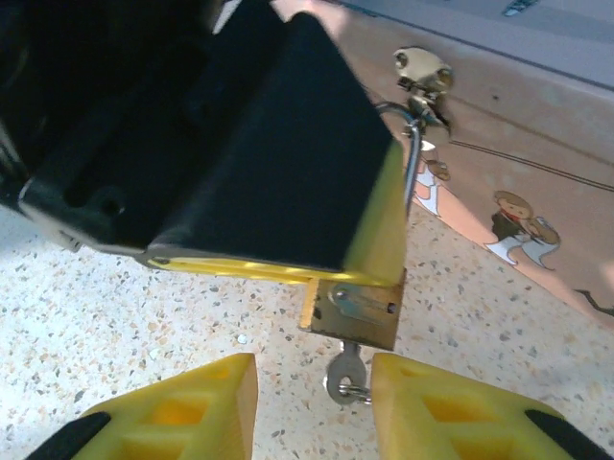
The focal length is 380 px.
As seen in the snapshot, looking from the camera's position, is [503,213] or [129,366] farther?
[129,366]

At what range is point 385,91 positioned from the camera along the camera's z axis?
13.7 centimetres

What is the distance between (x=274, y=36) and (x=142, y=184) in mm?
41

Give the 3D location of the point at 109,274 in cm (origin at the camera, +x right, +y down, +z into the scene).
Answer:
(-10.5, 2.2, 19.8)

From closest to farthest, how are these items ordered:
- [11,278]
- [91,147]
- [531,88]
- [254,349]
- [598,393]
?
[91,147] → [531,88] → [598,393] → [254,349] → [11,278]

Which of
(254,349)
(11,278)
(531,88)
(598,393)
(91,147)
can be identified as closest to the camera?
(91,147)

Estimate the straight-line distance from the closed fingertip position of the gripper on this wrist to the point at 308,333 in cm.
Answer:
6.2

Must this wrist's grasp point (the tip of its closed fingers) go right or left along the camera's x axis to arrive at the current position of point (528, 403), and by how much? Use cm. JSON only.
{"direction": "right", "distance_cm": 3.7}

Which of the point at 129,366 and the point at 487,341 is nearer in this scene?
the point at 487,341

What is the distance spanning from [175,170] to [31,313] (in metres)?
0.185

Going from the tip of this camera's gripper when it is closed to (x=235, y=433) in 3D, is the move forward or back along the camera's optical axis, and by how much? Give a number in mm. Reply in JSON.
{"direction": "back", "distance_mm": 23}

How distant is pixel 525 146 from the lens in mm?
104

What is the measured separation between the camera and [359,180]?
8.1 centimetres

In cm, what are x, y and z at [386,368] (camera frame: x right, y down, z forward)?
(1.7, 2.9, 8.0)

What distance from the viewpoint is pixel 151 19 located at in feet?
0.203

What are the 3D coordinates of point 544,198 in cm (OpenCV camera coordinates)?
(7.1, -1.1, 11.2)

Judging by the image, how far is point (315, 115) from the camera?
0.076 metres

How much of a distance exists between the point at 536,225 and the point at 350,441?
3.79 inches

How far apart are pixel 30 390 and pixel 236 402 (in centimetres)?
15.5

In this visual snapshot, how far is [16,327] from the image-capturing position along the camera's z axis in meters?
0.192

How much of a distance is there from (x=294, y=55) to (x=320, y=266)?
0.139 ft

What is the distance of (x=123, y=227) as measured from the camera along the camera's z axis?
0.061m

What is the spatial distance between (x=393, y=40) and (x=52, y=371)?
19.9 centimetres

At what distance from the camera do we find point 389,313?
11.1 centimetres

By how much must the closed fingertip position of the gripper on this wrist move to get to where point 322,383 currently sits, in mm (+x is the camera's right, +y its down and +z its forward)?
(4, 22, 49)

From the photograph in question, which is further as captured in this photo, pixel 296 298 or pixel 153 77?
pixel 296 298

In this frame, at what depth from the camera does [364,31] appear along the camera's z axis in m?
0.124
